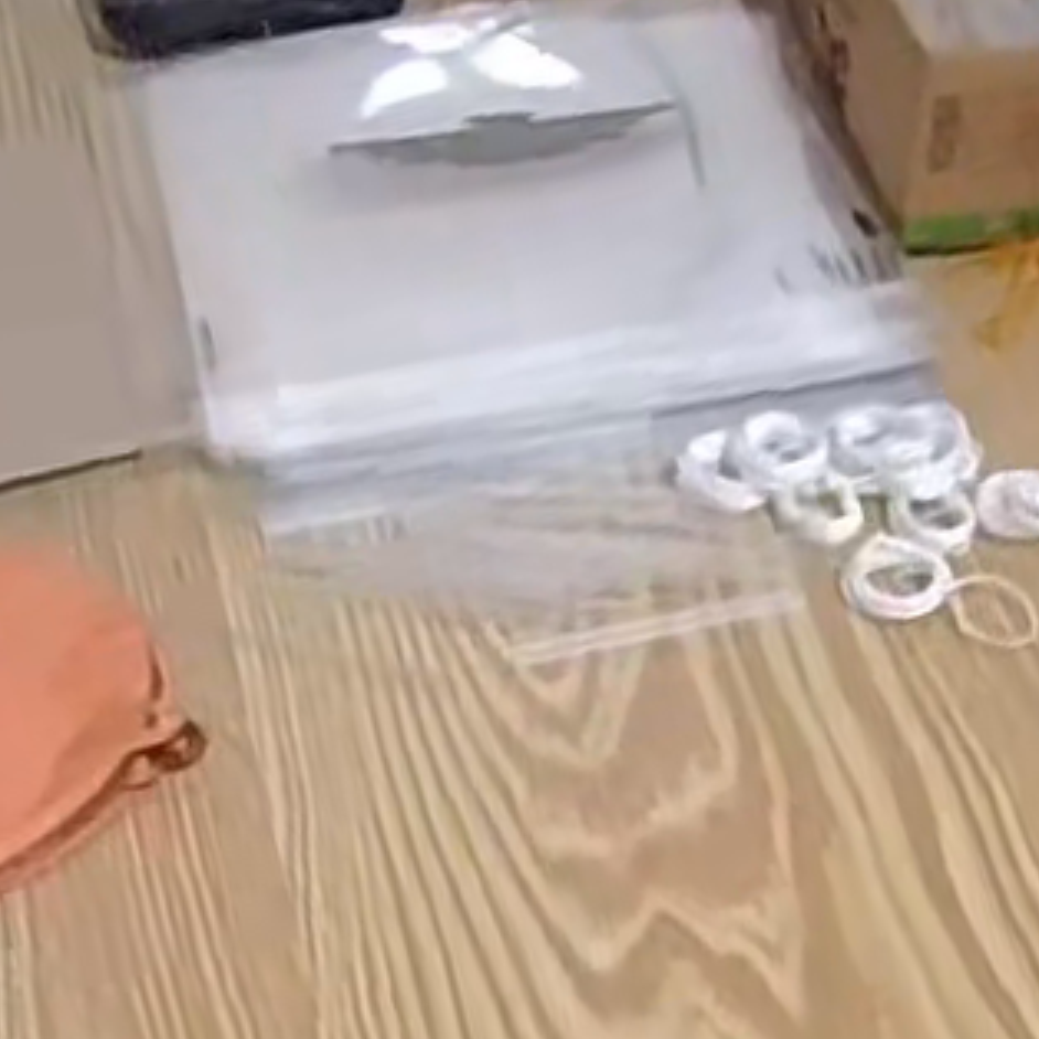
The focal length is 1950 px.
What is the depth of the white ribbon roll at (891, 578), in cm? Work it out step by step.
Edge pixels: (839, 580), (956, 580)
Real size ≈ 3.2 cm
Apparent size = 956 - 839 = 117 px
Depth = focal length × real size / apparent size = 1950 × 3.2 / 117 = 53.3 cm
